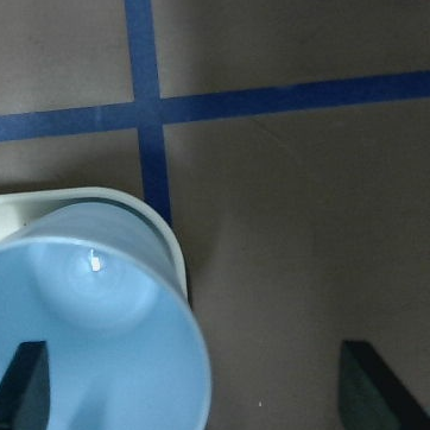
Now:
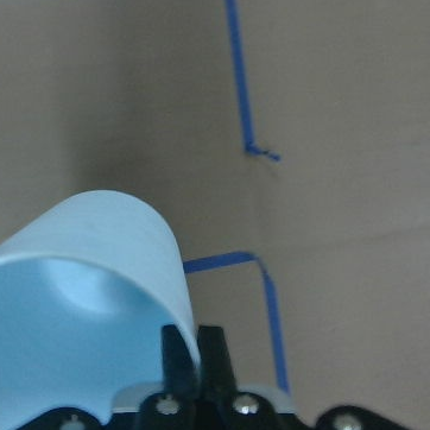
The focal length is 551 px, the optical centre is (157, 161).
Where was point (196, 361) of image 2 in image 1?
on the gripper
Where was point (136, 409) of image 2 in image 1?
on the gripper
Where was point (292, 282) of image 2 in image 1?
out of view
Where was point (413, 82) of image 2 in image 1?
out of view
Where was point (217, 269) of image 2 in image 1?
out of view
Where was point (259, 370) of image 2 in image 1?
out of view
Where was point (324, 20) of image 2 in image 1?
out of view
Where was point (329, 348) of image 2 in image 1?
out of view
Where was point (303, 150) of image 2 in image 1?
out of view
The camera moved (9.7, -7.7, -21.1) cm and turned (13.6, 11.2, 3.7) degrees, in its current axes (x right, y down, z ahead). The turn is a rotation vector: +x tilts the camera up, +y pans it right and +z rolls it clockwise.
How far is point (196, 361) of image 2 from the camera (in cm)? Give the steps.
Same point in image 1: it moves with the camera, so can't triangulate
Depth by eye ~ 13.7 cm
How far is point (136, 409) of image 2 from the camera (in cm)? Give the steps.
Same point in image 1: it moves with the camera, so can't triangulate
Depth by eye ~ 12.0 cm
